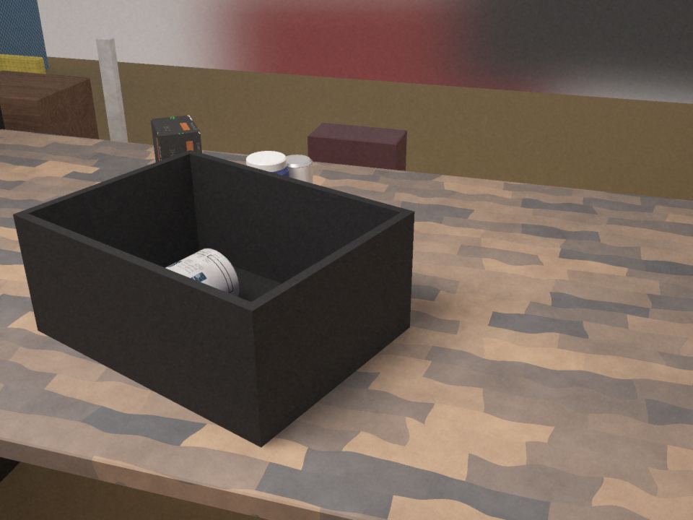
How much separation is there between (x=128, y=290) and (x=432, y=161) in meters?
3.38

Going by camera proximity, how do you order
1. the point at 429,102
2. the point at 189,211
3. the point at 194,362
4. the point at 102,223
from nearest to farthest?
the point at 194,362, the point at 102,223, the point at 189,211, the point at 429,102

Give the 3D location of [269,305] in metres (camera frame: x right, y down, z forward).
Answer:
(-0.077, 0.046, 0.780)

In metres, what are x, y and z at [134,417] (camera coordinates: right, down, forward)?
(-0.240, 0.178, 0.882)

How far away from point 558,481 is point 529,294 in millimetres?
387

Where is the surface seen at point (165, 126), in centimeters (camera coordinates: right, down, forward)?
(-29.1, -21.4, 125.6)

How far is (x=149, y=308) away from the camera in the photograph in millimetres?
865

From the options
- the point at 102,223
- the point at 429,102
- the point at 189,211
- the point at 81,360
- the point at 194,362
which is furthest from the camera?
the point at 429,102

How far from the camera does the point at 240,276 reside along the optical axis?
117.7cm

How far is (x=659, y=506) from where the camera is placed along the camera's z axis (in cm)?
75.9

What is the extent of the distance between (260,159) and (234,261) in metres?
0.16

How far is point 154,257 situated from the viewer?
1.17 metres

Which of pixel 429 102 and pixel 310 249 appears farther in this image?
pixel 429 102

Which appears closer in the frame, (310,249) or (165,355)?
(165,355)

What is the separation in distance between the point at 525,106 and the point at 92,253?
4521 mm

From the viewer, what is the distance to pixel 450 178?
5.069ft

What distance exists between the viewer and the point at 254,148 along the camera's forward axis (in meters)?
4.33

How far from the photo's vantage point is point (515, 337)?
1029mm

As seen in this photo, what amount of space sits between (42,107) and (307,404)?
1.54 m

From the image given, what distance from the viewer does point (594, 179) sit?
12.784 ft

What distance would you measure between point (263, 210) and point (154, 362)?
30.7 centimetres

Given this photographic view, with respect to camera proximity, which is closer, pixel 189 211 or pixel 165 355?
pixel 165 355

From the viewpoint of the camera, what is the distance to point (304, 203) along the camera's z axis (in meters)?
1.07
